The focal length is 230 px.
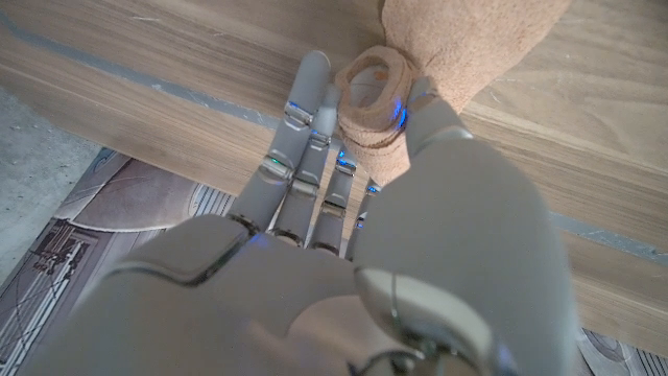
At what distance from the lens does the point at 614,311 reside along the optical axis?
0.257m
